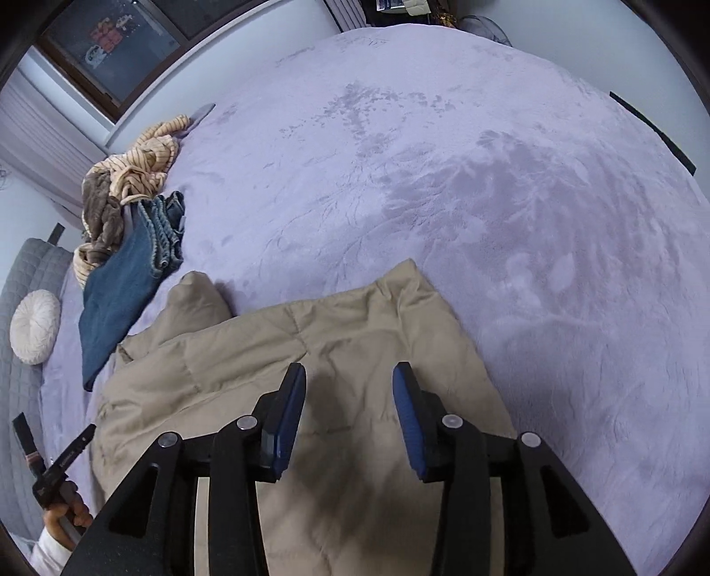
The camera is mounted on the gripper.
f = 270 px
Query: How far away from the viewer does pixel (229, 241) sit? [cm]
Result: 31.0 cm.
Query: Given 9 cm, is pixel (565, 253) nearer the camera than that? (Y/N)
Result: N
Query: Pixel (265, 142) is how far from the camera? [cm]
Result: Approximately 39.9 cm.
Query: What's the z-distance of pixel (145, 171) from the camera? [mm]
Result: Roughly 567 mm from the viewpoint.
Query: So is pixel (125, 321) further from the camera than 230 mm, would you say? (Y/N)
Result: Y
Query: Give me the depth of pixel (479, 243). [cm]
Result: The depth is 17.5 cm.
